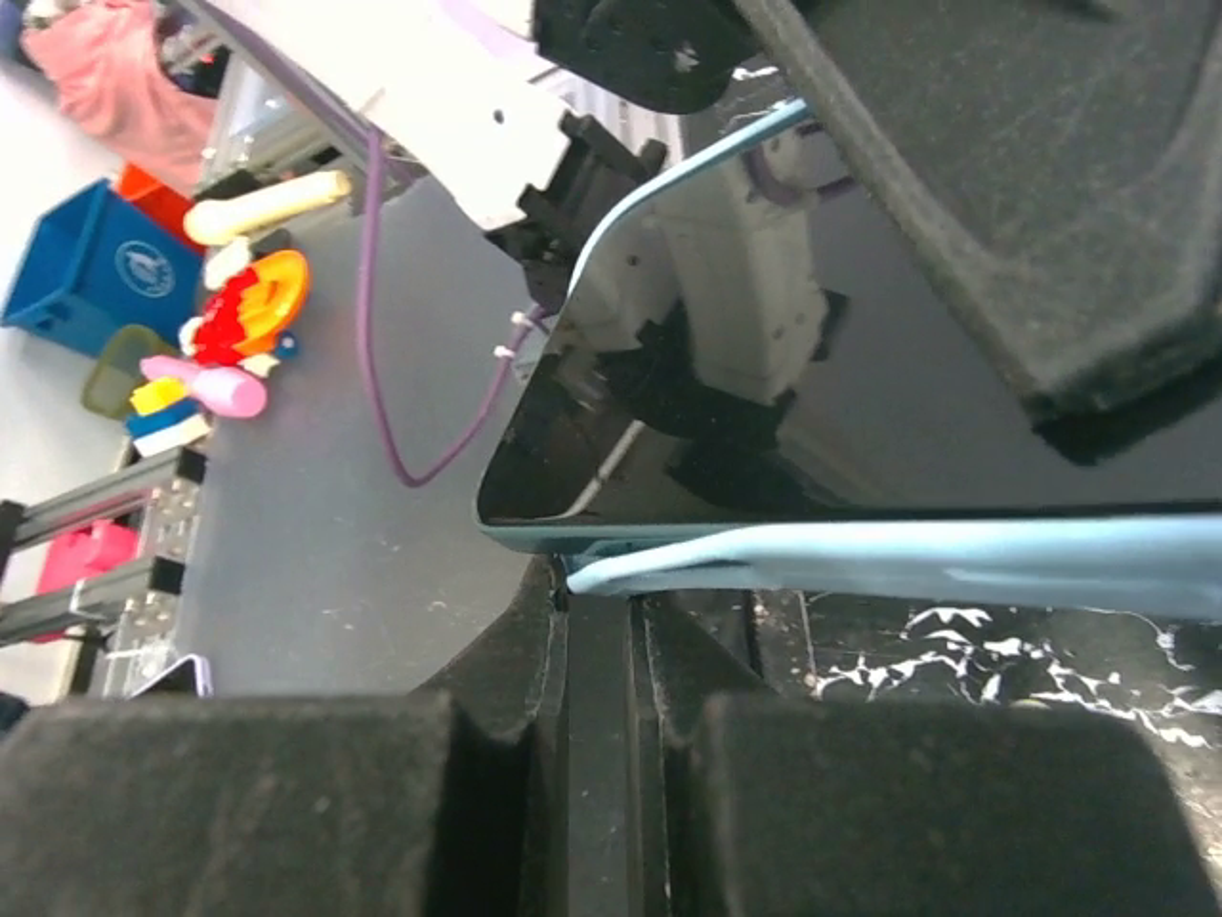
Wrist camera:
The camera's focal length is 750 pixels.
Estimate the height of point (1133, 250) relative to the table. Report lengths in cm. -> 32.8 centimetres
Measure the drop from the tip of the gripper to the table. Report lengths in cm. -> 25.6 centimetres
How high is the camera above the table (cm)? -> 38.2 centimetres
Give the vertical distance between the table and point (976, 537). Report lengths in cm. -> 32.2 centimetres
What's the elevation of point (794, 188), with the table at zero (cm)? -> 30.0 centimetres
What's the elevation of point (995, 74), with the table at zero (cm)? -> 32.4 centimetres
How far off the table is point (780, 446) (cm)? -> 31.0 centimetres
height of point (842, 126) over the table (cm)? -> 32.5 centimetres
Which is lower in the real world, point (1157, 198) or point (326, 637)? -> point (326, 637)
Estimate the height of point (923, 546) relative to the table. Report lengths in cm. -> 32.0 centimetres
